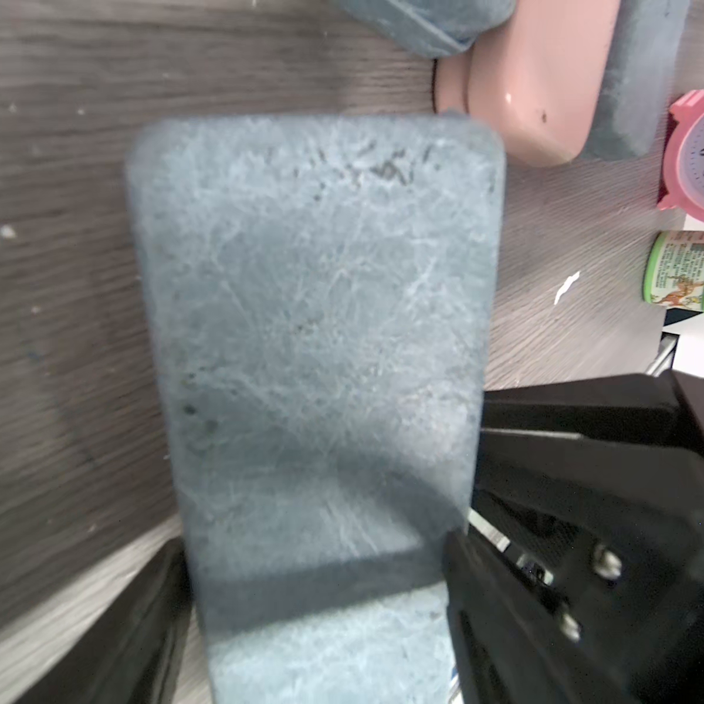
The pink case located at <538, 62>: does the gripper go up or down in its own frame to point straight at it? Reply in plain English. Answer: Go up.
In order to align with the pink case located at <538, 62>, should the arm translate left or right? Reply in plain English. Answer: Right for the pink case located at <538, 62>.
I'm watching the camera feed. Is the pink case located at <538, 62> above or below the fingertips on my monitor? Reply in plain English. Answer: In the frame, the pink case located at <538, 62> is above the fingertips.
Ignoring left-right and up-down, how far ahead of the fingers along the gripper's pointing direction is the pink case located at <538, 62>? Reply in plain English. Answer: Something like 3.1 inches.
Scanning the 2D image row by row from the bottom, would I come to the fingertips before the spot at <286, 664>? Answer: No.
